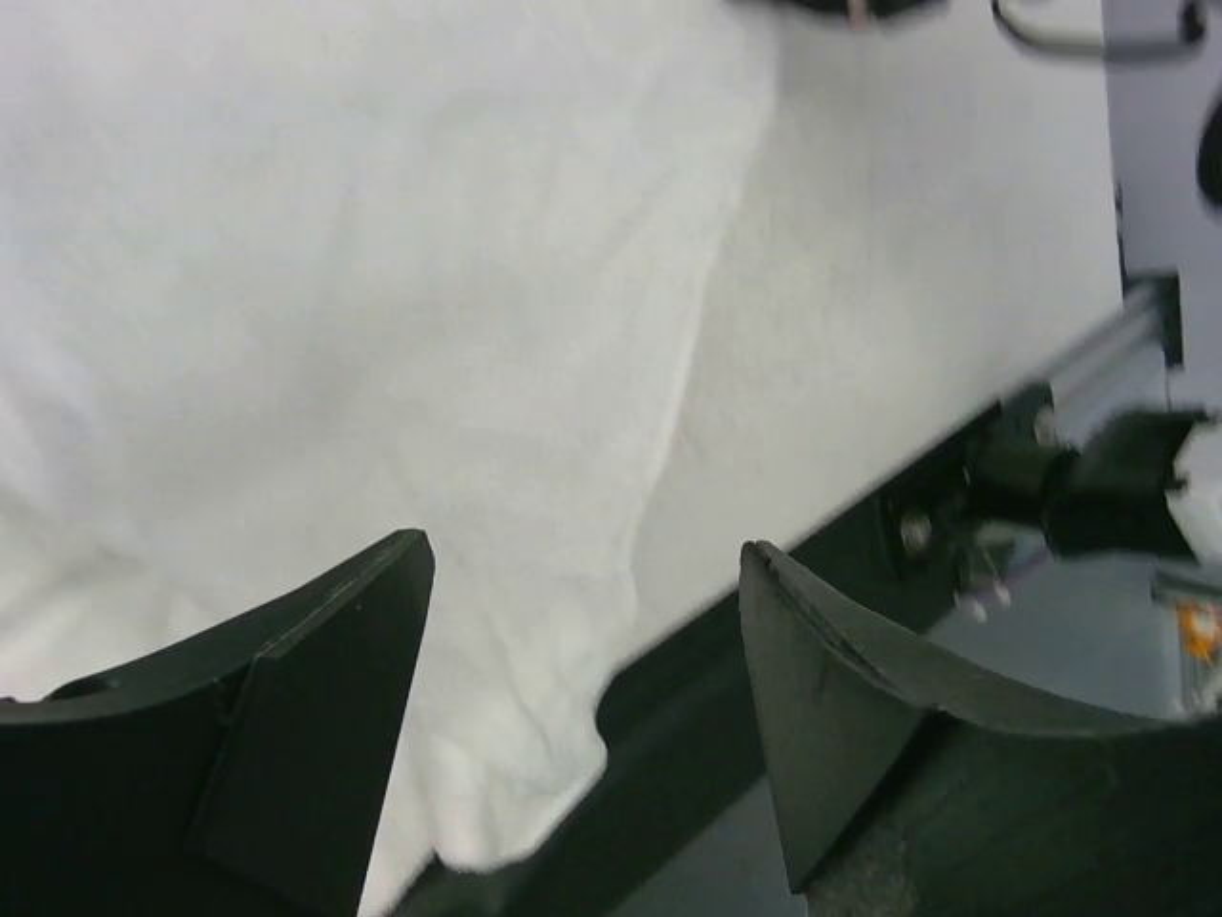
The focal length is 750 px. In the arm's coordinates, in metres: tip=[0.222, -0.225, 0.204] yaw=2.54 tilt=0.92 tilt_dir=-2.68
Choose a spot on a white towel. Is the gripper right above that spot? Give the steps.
White towel: pixel (354, 266)
Going straight down, the gripper lands at: (355, 461)
Offset right in the picture ≈ 0.001 m
Offset up in the picture ≈ 0.078 m
Picture right, in the arm's axes = (cos(yaw), sin(yaw)) = (cos(2.54), sin(2.54)) = (-0.824, 0.566)
Picture up, in the arm's axes = (-sin(yaw), cos(yaw)) = (-0.566, -0.824)
Move = offset right · picture right + offset up · picture up = 0.001 · (-0.824, 0.566) + 0.078 · (-0.566, -0.824) = (-0.045, -0.064) m
New position = tip + move = (0.222, -0.225) + (-0.045, -0.064) = (0.177, -0.289) m
Length of the move = √((-0.045)² + (-0.064)²) = 0.078 m
Lined up (within 0.02 m)? 0.078 ≥ 0.02, so no
